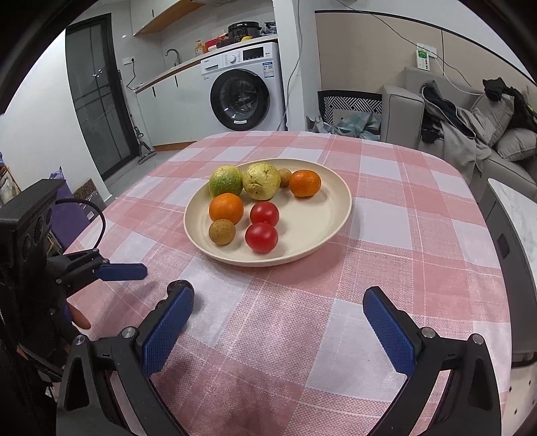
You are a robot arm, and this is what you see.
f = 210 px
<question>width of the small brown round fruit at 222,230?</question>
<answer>2.8cm</answer>
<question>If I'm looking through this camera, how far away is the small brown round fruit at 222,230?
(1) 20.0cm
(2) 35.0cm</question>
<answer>1</answer>
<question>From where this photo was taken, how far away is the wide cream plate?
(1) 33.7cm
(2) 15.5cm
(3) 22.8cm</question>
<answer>3</answer>
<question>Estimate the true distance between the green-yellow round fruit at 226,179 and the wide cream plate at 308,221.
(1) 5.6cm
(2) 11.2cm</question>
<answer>2</answer>
